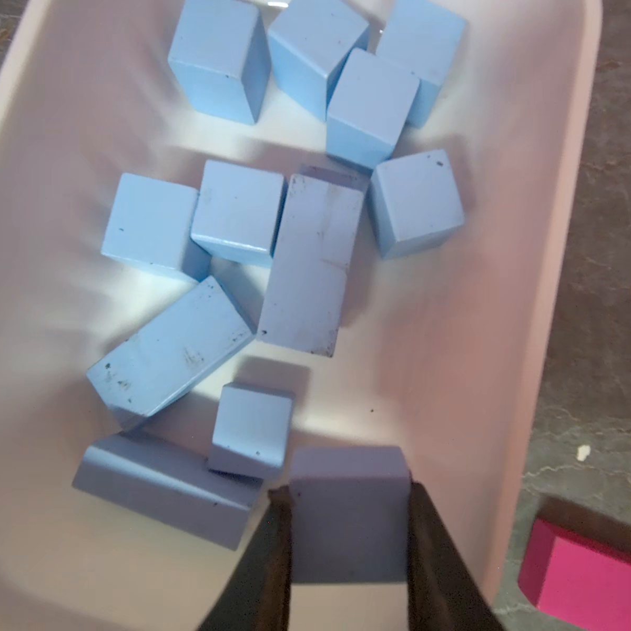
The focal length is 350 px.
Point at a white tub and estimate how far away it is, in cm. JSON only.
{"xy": [2, 550], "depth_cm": 9.7}
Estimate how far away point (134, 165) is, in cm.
14.3
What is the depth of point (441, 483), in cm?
12.2
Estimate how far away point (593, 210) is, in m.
0.175
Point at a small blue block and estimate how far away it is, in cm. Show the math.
Pixel: (377, 88)
Edges: (331, 97), (403, 125)
Apparent size = √((403 − 331)² + (125 − 97)²) = 77 px
Actual size ≈ 3.0 cm
Distance = focal length × actual size / apparent size = 350 × 3.0 / 77 = 13.6 cm
